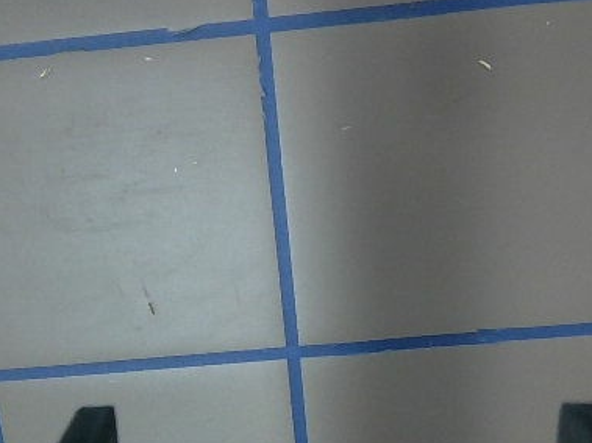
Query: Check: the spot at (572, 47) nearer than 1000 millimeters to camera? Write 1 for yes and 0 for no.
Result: 1
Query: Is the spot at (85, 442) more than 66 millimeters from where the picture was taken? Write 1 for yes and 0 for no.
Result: 1
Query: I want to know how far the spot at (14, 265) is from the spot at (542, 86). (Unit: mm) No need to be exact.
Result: 393 millimeters
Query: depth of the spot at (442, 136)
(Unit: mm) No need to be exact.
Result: 501 millimeters
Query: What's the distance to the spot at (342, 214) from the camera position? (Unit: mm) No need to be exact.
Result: 512 millimeters
